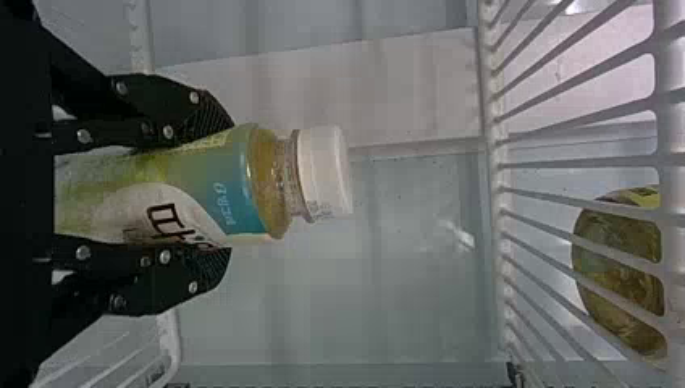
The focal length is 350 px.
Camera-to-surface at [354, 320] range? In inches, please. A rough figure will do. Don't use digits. twelve inches
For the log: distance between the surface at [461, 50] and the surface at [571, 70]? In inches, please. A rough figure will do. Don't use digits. three inches
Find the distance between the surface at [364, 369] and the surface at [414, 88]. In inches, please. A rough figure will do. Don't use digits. nine inches
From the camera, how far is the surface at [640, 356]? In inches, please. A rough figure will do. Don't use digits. five inches
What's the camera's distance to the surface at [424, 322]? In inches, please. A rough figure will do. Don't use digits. twelve inches
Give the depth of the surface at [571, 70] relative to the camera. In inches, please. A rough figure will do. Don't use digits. ten inches
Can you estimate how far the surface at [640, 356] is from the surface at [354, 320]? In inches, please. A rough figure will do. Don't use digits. eight inches
